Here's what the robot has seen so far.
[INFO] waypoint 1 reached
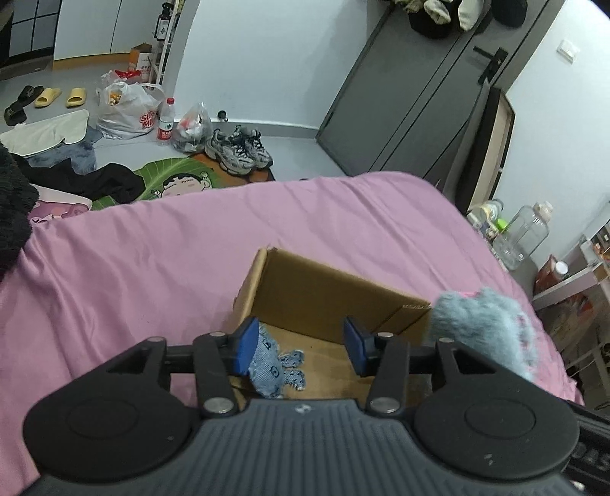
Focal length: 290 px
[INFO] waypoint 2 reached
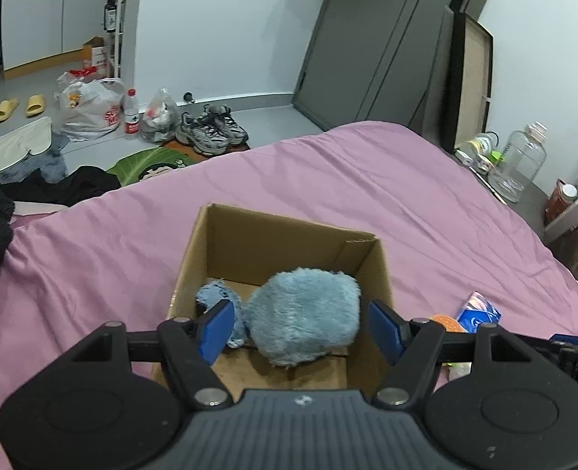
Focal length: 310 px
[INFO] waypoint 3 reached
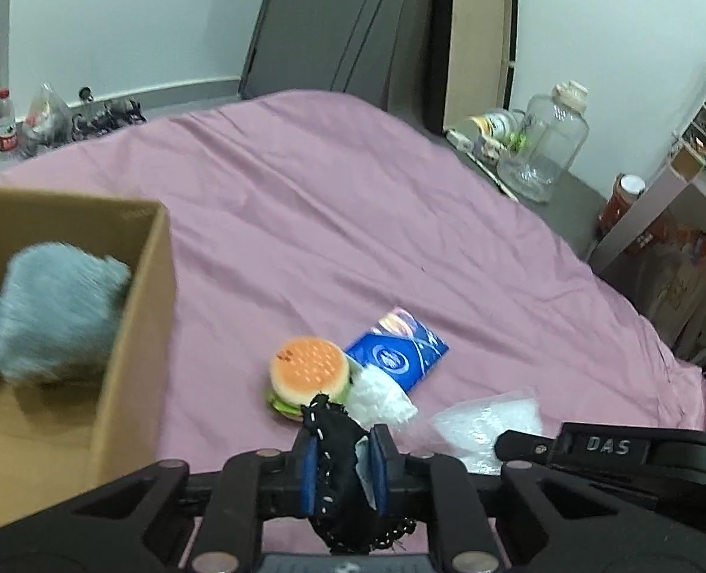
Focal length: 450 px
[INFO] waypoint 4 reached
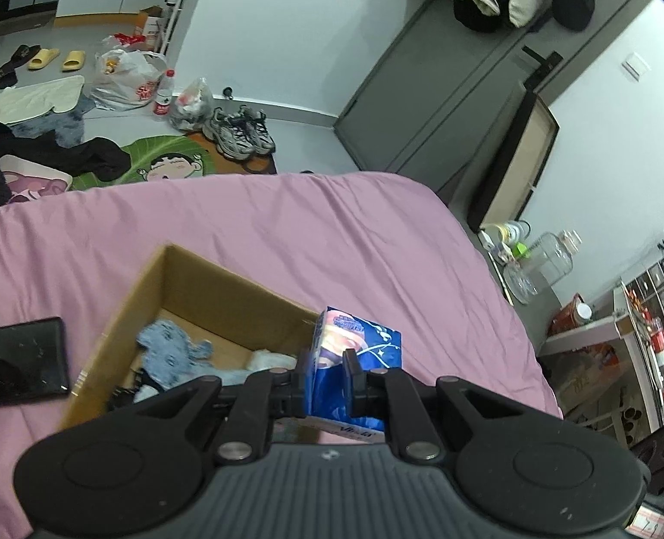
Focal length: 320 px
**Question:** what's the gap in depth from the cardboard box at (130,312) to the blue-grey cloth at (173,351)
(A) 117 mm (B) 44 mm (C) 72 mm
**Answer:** B

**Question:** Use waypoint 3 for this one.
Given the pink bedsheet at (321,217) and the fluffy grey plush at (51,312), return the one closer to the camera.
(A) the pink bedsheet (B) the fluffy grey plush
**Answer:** B

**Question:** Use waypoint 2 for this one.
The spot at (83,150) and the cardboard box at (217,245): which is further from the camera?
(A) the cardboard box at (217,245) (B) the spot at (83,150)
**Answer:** B

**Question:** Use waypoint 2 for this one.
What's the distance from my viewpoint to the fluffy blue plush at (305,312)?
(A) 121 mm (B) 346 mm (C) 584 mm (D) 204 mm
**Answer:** D

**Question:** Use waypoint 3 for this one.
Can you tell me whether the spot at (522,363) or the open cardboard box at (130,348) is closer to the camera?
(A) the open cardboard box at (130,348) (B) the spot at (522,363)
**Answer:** A

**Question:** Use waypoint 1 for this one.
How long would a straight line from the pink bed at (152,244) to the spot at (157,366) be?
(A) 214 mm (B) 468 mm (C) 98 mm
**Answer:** A

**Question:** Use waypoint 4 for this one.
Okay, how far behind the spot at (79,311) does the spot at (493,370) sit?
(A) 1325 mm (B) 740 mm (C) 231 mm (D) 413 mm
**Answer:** C

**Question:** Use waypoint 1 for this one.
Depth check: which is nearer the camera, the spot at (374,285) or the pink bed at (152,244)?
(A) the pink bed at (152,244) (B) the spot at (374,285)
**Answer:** B

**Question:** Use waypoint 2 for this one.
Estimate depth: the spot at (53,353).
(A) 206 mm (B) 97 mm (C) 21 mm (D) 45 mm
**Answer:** A

